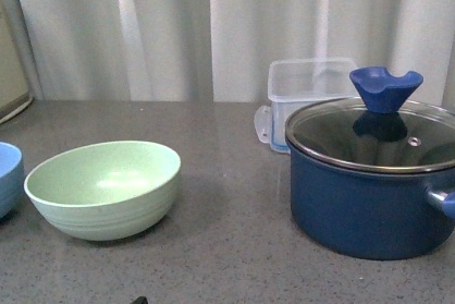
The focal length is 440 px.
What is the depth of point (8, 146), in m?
0.431
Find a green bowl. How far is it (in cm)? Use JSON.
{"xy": [100, 191], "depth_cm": 42.8}
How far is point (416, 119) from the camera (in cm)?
38.6
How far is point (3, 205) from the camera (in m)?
0.388
